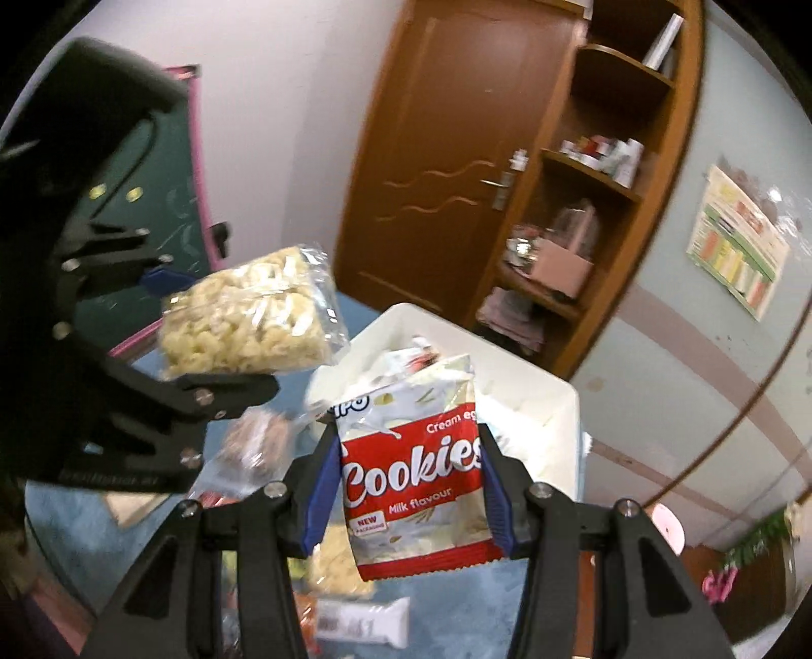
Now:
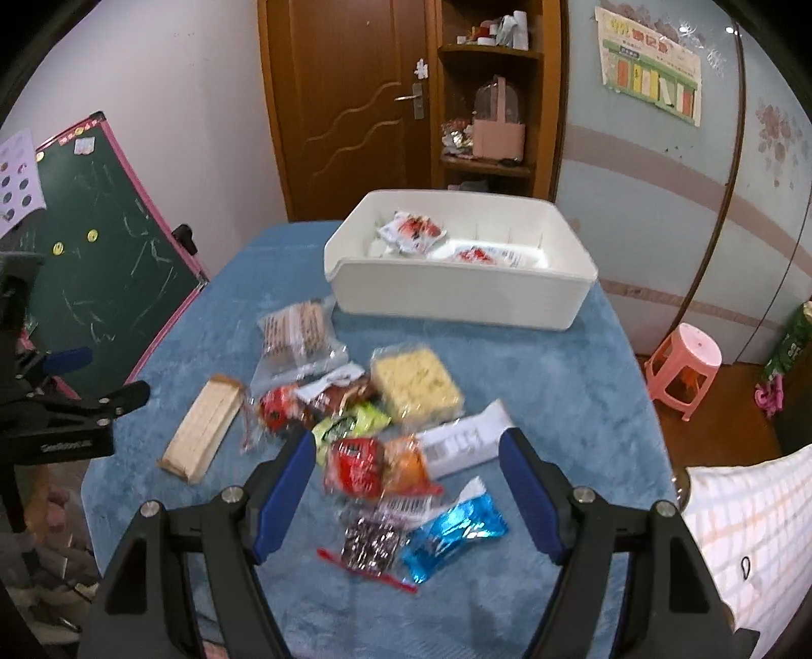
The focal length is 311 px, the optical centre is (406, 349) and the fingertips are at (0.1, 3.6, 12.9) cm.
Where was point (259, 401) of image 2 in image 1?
[198, 493]
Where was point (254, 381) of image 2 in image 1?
[201, 474]
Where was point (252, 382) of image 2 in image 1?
[200, 473]
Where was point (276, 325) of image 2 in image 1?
[240, 429]
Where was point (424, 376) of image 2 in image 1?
[348, 558]
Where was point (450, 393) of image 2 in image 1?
[362, 584]
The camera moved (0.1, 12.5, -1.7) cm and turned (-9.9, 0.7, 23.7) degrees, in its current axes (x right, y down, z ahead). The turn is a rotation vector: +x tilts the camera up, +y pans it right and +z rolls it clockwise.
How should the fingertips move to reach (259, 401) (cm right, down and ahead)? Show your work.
Match in image 1: (198, 493)
Lens distortion: too large to triangulate
Depth by eye: about 28.3 cm
Right of the camera: about -14.8 cm
Down from the camera: about 5.2 cm
Offset = (right, down, depth) - fingertips = (-14.8, 5.2, 28.3) - (0.1, 3.6, 12.9) = (-14.9, 1.6, 15.4) cm
Between the fingers? no
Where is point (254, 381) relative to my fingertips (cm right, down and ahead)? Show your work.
Match in image 1: (201, 474)
Lens distortion: too large to triangulate
Depth by eye: about 29.4 cm
Right of the camera: about -15.8 cm
Down from the camera: about 3.4 cm
Offset = (right, down, depth) - fingertips = (-15.8, 3.4, 29.4) - (0.1, 3.6, 12.9) = (-15.9, -0.2, 16.5) cm
Between the fingers? no
